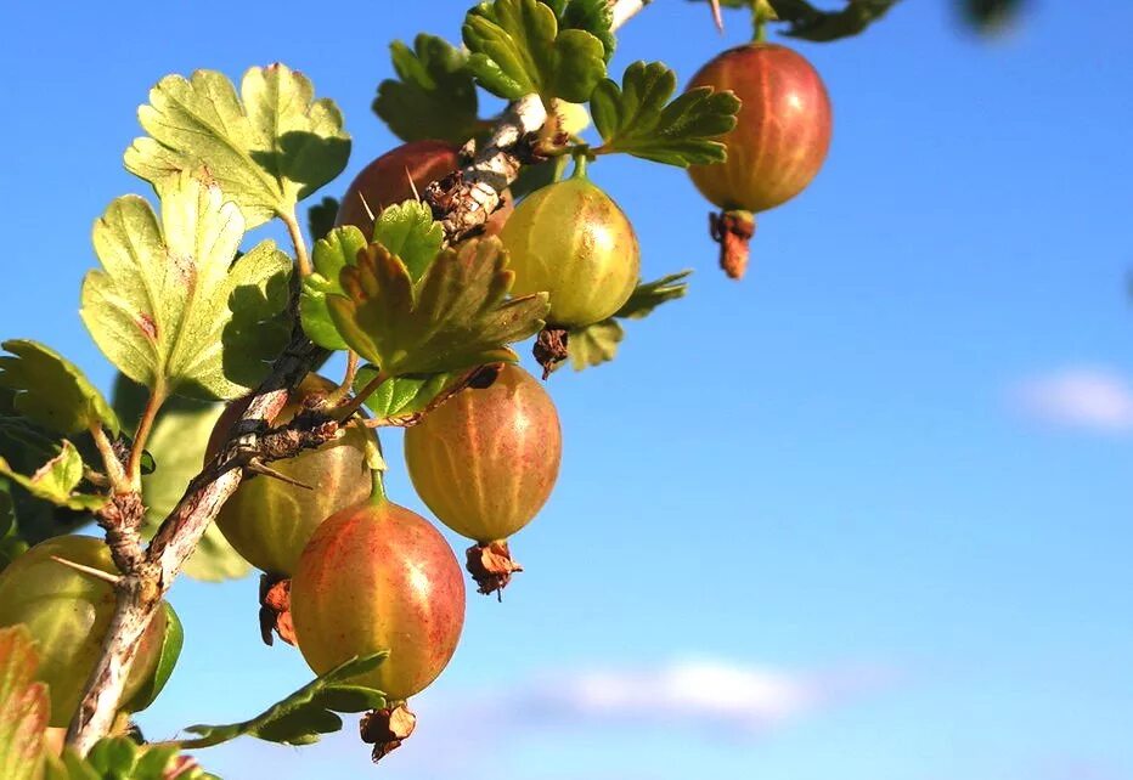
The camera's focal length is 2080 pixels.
Hey, how wide's the green leaf at pixel (186, 293)? In cm, please. -> 2.5
Find the depth of the green leaf at pixel (186, 293). In cm, please. -> 22.9
Let me know the depth of the thorn on branch at pixel (89, 571). In cm, please. -> 21.4
I'm wondering how far the thorn on branch at pixel (89, 571) is from the shadowed leaf at pixel (434, 311). In cm, please. -> 4.5
